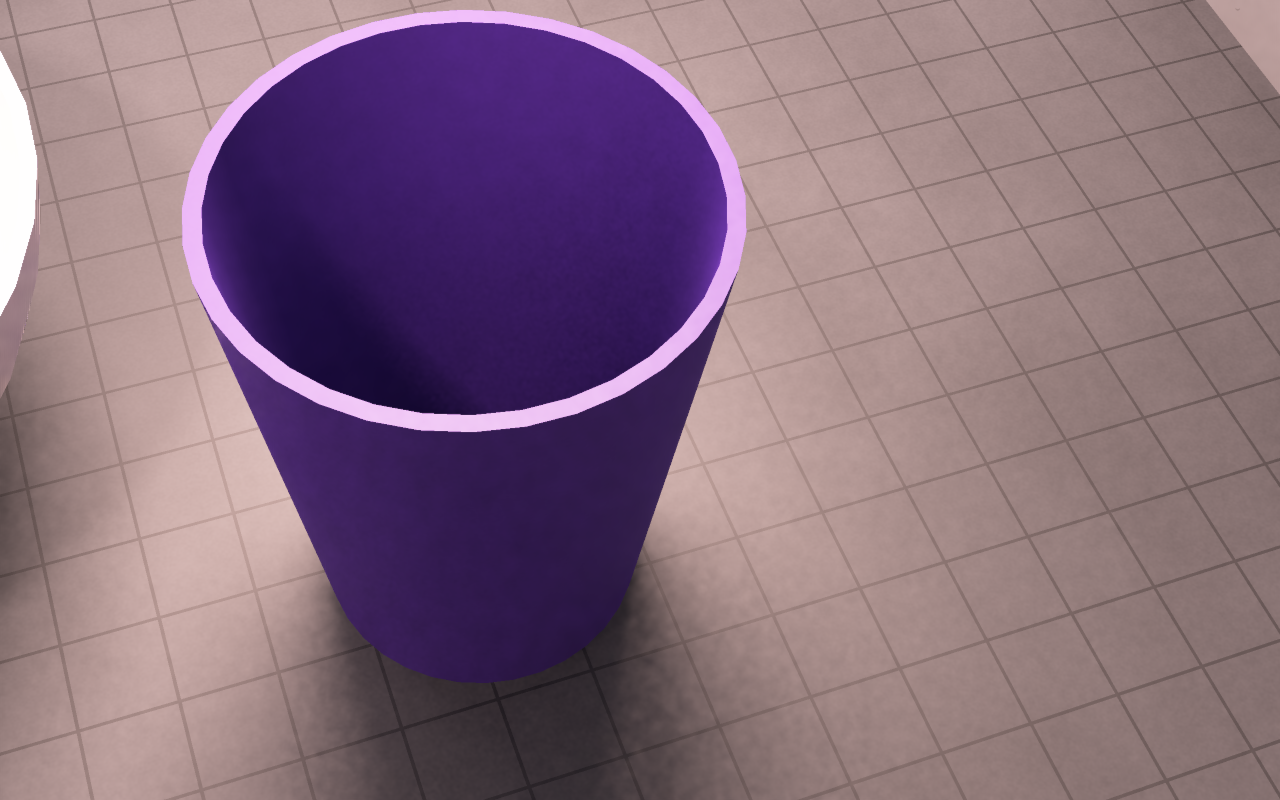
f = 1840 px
Please estimate how far the cup seen at (468, 292) lies from the point at (415, 666).
Approximately 0.073m
Can you tell if the cup seen at (468, 292) is more than 0.6m away from the camera?
No
From this vantage point, how far off is the point at (893, 336)?
Approximately 0.411m
The point at (257, 111) or the point at (415, 666): which one is nearer the camera?
The point at (257, 111)
I want to know how far the point at (1060, 119) is from the camera.
Approximately 0.454m
